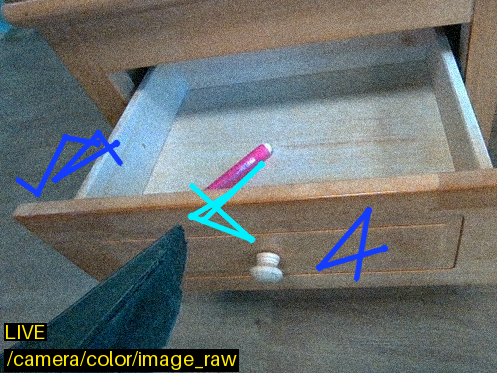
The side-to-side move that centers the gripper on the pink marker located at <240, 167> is 7.9 centimetres to the left.
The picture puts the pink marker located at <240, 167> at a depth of 41.3 centimetres.
